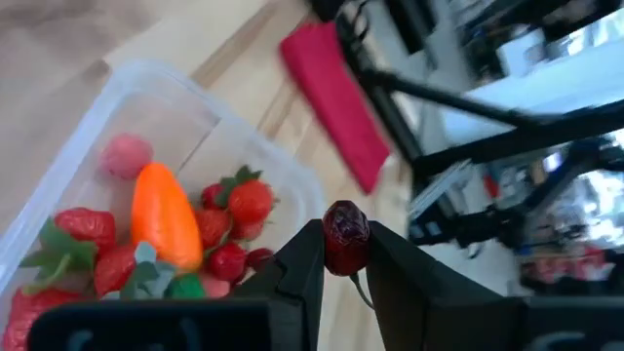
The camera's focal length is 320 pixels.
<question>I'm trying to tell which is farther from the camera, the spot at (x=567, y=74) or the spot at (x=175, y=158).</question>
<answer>The spot at (x=567, y=74)</answer>
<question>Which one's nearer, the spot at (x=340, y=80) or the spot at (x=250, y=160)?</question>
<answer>The spot at (x=250, y=160)</answer>
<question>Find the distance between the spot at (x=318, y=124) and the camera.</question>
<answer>41.2 centimetres</answer>
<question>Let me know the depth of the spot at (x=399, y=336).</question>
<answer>6.9 centimetres</answer>
